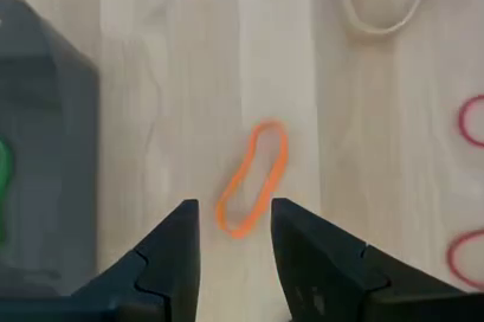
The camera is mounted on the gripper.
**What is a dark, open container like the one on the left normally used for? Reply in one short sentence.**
It is normally used for holding or storing things.

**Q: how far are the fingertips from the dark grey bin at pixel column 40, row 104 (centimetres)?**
19.9

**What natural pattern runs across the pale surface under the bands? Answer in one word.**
Woodgrain

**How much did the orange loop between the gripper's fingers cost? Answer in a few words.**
Can't tell from the photo.

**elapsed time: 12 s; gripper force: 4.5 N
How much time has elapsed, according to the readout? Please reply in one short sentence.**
The elapsed time is 12 s.

